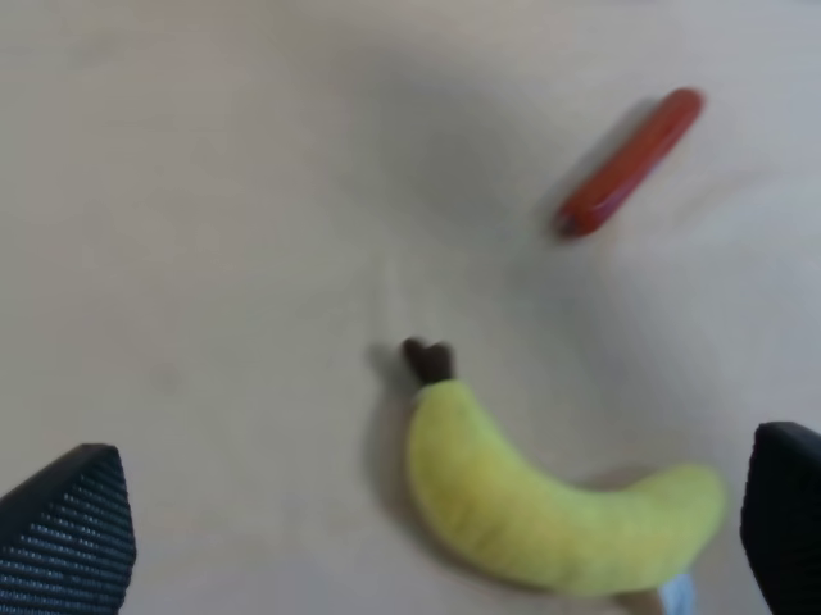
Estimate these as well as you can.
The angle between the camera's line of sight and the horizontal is 56 deg.
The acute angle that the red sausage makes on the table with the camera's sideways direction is 51 deg.
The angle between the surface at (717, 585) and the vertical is 90 deg.
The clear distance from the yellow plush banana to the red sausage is 13.9 centimetres.
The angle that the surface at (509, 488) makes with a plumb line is 85 deg.
